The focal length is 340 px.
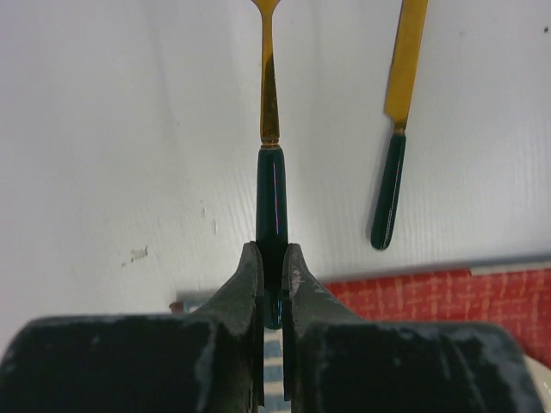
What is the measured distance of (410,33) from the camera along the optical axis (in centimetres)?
21.3

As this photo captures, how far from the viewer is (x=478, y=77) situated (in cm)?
21.7

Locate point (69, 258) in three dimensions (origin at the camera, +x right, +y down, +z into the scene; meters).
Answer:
(-0.172, 0.043, 0.271)

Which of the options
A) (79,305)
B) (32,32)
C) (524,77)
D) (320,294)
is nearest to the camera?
(320,294)

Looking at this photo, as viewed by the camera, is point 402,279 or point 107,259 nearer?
point 402,279

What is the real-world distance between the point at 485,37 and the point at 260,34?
0.475ft

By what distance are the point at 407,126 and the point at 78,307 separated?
29.6 cm

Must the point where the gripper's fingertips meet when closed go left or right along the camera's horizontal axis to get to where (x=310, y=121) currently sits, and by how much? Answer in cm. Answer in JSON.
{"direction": "right", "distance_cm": 2.3}

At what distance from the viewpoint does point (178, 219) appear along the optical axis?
0.26 m

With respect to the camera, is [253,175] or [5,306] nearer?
[253,175]

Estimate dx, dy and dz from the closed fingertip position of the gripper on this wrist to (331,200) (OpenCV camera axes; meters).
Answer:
(0.039, -0.023, 0.093)

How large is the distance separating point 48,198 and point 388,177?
0.26m

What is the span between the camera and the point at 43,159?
256mm

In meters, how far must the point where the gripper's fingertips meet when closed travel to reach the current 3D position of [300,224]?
0.10

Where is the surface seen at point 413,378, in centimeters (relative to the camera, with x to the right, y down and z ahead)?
(1.2, 1.6, 3.0)

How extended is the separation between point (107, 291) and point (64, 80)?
16.6 centimetres

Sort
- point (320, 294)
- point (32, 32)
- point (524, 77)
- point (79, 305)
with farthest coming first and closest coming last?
point (79, 305) → point (32, 32) → point (524, 77) → point (320, 294)

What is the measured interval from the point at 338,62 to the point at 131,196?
0.589 ft

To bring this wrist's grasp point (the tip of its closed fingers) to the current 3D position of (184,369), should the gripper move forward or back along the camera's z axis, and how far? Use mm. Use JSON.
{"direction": "back", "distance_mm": 115}

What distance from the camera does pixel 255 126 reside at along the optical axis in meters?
0.24

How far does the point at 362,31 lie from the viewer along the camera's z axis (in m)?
0.22

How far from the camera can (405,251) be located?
0.24m

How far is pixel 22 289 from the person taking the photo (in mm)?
281

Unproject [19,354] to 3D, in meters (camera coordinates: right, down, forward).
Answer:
(-0.025, 0.014, 0.031)

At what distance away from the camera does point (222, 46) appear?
0.23 metres

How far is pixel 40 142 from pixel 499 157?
0.33m
